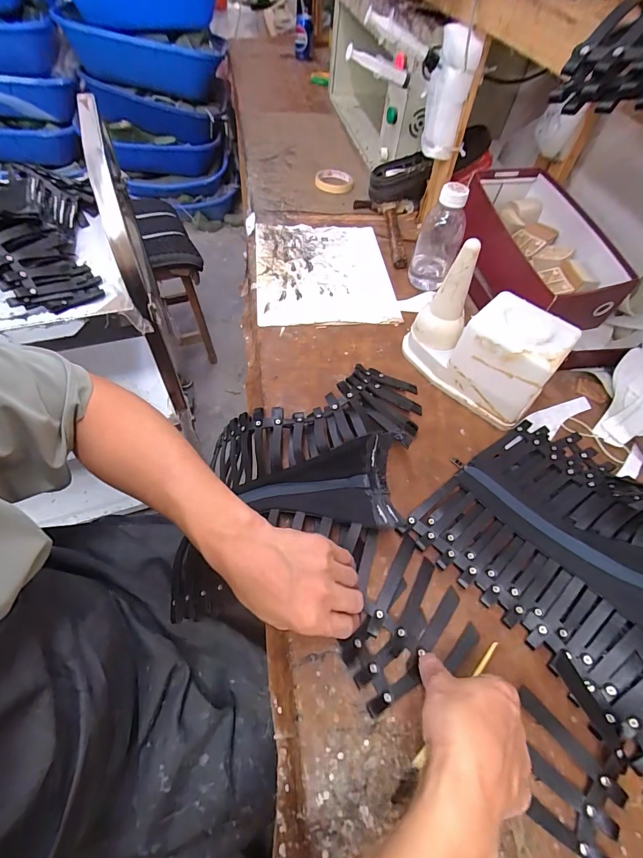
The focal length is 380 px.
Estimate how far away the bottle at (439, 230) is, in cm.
63.6
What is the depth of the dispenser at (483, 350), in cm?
50.6
